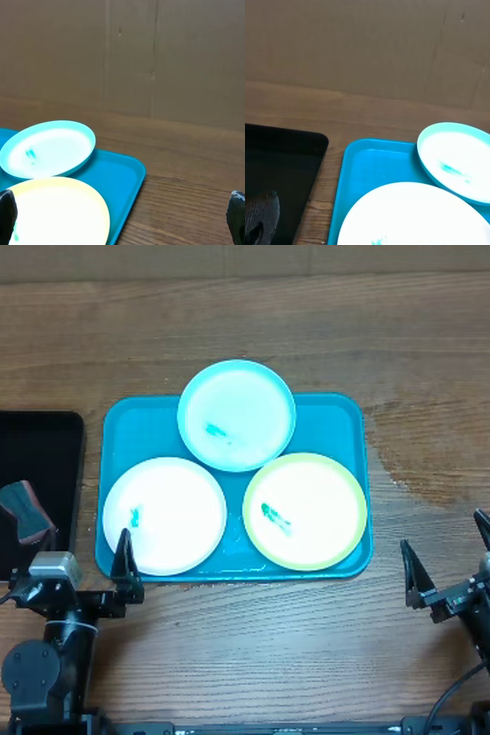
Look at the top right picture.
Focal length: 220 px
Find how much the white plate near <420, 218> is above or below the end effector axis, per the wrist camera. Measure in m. Down 0.165 m.
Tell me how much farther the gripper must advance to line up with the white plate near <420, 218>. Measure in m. Approximately 0.134 m.
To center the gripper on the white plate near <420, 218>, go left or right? Right.
